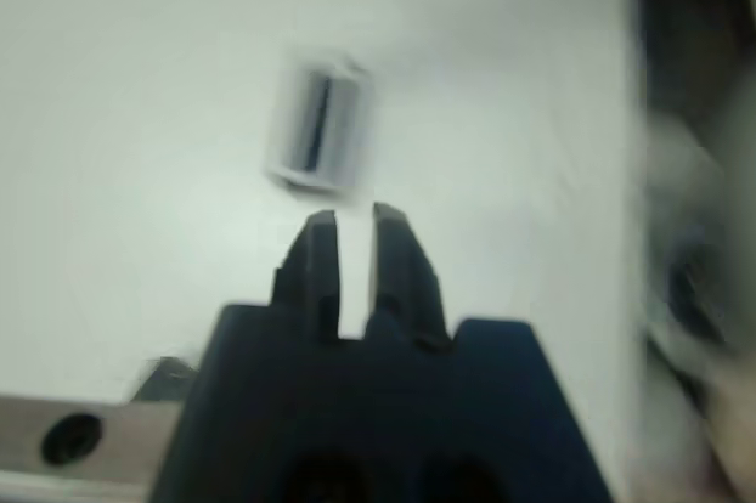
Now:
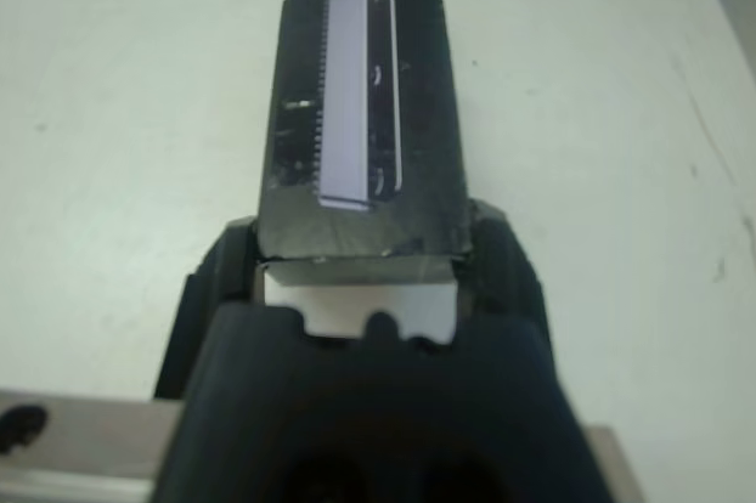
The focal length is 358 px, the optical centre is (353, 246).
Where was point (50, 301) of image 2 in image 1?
[182, 208]
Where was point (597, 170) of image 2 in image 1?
[472, 158]
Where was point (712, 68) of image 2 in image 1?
[594, 85]
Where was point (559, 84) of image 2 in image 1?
[467, 100]
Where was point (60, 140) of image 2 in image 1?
[188, 131]
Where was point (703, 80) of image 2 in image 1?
[580, 95]
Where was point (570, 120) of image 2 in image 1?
[466, 125]
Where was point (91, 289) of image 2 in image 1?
[199, 204]
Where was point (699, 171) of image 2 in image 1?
[545, 160]
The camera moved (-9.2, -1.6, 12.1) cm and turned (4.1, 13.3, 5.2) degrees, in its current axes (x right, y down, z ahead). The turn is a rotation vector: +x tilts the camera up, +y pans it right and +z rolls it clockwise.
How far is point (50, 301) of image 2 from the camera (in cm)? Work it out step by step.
In image 1: (182, 208)
Lens distortion: small
With the camera's turn undone = (182, 208) rotated by (-4.1, -13.3, -5.2) degrees = (64, 252)
Disparity in y = 252 - 301 = -49 px
Pixels from centre = 252 - 246 = 6 px
Depth = (focal length * move down - pixels from centre * move ahead) / disparity = (358 * (-1.6) - 6 * 12.1) / (-49) = (-572.8 - 72.6) / (-49) = -645.4 / (-49) = 13.2 cm
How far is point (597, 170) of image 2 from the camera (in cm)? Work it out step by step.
In image 1: (472, 158)
Lens distortion: small
With the camera's turn undone = (472, 158) rotated by (-4.1, -13.3, -5.2) degrees = (377, 182)
Disparity in x = 377 - 597 = -220 px
Pixels from centre = 377 - 353 = 24 px
Depth = (focal length * move right - pixels from centre * move ahead) / disparity = (358 * (-9.2) - 24 * 12.1) / (-220) = (-3293.6 - 290.4) / (-220) = -3584 / (-220) = 16.3 cm
